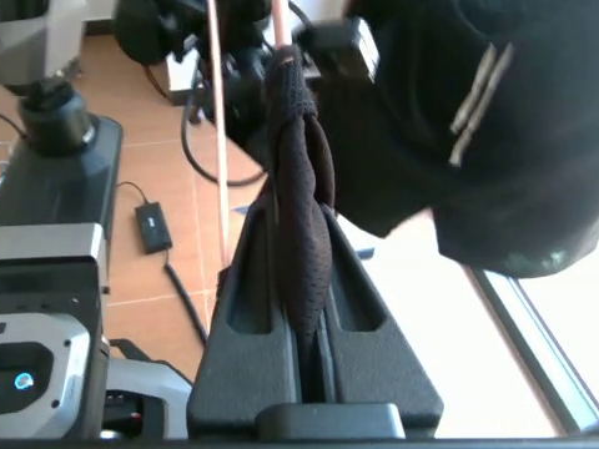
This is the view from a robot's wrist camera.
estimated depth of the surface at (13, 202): 479 mm
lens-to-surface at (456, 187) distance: 684 mm
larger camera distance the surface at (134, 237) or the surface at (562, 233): the surface at (134, 237)
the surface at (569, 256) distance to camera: 688 mm
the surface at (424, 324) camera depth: 1339 mm
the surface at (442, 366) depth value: 1256 mm
